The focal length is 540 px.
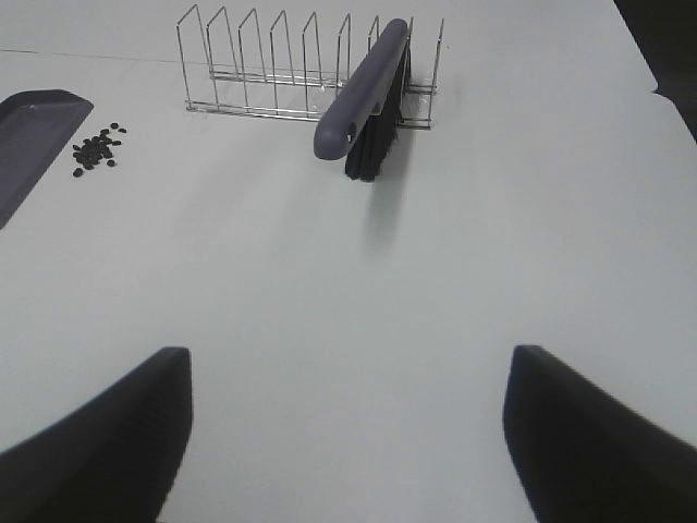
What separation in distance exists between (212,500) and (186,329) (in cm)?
13.7

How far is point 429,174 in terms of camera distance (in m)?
0.579

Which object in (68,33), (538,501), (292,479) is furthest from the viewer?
(68,33)

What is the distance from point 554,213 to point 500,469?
270mm

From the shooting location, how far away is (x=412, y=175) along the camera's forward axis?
0.579 metres

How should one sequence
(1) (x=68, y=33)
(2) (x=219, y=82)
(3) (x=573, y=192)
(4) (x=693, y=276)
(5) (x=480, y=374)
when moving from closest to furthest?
(5) (x=480, y=374)
(4) (x=693, y=276)
(3) (x=573, y=192)
(2) (x=219, y=82)
(1) (x=68, y=33)

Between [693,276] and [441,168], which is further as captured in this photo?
[441,168]

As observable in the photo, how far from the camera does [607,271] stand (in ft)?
1.583

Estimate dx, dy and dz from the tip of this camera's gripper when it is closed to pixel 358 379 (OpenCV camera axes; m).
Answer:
(0.007, 0.071, 0.286)

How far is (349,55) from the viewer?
0.742 metres

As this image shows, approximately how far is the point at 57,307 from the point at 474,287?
1.144ft

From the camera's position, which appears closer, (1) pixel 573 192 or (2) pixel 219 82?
(1) pixel 573 192

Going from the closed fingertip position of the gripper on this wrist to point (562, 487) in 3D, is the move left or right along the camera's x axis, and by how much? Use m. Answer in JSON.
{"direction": "right", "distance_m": 0.037}

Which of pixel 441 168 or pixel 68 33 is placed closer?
pixel 441 168

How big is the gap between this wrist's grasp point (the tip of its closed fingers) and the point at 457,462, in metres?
0.279

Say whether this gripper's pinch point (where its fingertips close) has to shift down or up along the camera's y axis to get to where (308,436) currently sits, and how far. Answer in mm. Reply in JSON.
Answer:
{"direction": "down", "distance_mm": 102}

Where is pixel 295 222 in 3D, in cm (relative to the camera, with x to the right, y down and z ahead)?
(-5.1, -1.9, 52.6)

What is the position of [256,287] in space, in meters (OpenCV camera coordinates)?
(-0.079, 0.038, 0.468)

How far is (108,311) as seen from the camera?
0.450 m

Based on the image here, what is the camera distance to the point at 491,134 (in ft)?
2.076

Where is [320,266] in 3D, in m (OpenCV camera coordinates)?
(-0.025, 0.021, 0.486)

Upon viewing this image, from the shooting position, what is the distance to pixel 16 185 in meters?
0.560

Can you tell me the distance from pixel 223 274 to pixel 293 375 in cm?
12.2

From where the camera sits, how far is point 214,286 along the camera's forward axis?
0.469 meters

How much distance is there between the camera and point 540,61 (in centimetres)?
75.5

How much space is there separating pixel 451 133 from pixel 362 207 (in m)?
0.168

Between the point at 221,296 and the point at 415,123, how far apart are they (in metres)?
0.324
